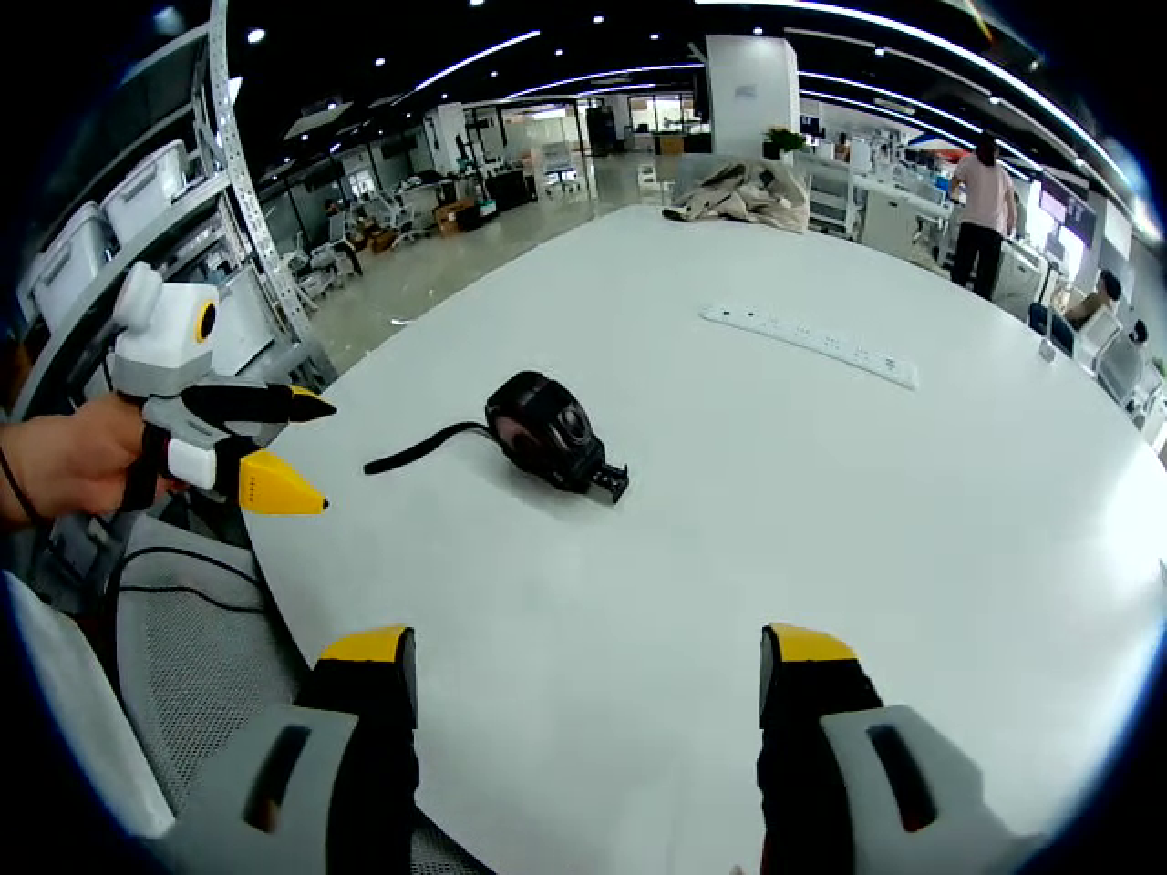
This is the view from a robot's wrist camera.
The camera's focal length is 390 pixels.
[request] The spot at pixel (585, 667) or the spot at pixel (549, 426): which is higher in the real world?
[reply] The spot at pixel (549, 426)
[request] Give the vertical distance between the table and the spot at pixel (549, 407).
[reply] 76 mm
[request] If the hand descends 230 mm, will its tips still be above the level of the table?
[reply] No
